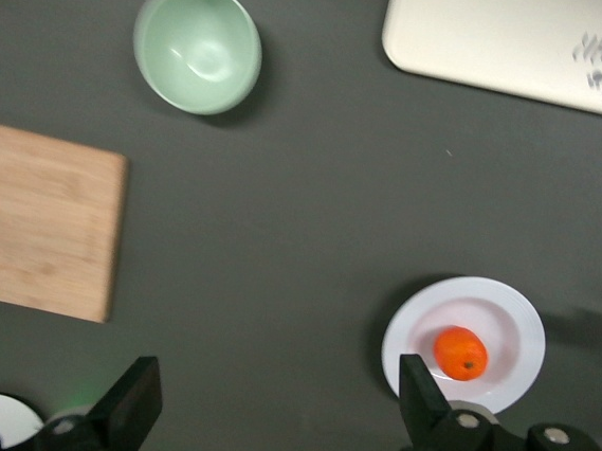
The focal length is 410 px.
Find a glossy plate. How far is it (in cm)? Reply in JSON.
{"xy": [484, 306], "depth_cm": 55.8}
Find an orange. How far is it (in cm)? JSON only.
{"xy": [459, 352], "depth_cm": 53.1}
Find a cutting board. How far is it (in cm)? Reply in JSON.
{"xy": [43, 196], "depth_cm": 53.5}
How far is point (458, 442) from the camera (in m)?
0.097
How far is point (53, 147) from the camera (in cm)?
52.1
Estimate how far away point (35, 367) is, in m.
0.607
